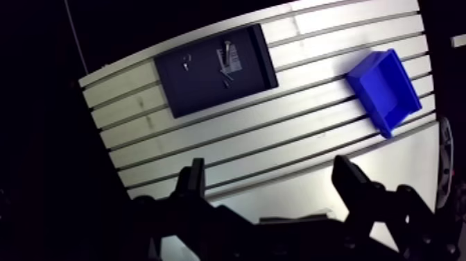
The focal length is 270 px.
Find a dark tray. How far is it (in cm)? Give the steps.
Location: (196, 89)
Edges: (163, 86), (268, 54)
Size in the image = √((268 - 163)² + (86 - 54)²) = 110 px
Actual size ≈ 20.7 cm
Depth = focal length · actual size / size in the image = 270 · 20.7 / 110 = 50.8 cm
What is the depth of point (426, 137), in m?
0.525
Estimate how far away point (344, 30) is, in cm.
47.7
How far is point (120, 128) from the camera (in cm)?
54.7
